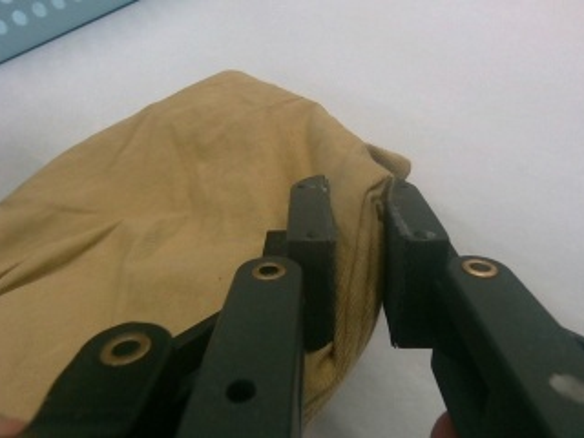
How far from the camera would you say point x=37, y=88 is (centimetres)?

Close to 28.0cm.

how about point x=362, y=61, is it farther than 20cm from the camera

yes

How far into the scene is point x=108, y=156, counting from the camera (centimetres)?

19.3cm, roughly.

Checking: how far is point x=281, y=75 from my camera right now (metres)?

Roughly 0.253m from the viewpoint.

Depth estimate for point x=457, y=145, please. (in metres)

It's about 0.193m away.

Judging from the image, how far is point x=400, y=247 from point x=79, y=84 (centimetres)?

27.4cm or so.

